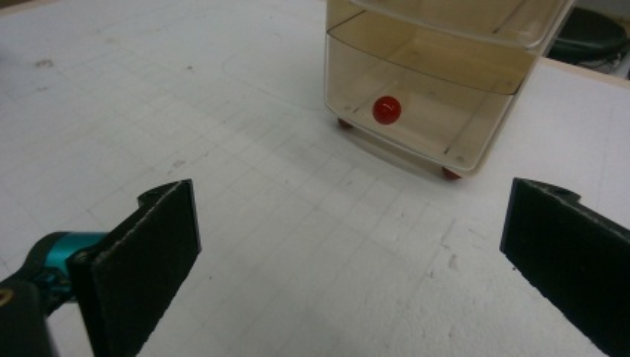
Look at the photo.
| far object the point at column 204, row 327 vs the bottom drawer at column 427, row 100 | the bottom drawer at column 427, row 100 |
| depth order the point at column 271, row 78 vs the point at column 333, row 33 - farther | the point at column 271, row 78 |
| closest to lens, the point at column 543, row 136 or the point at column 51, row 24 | the point at column 543, row 136 |
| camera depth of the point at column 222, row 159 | 24.3 cm |
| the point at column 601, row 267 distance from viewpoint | 6.5 cm |
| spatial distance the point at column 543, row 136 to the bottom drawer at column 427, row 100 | 14.6 cm |
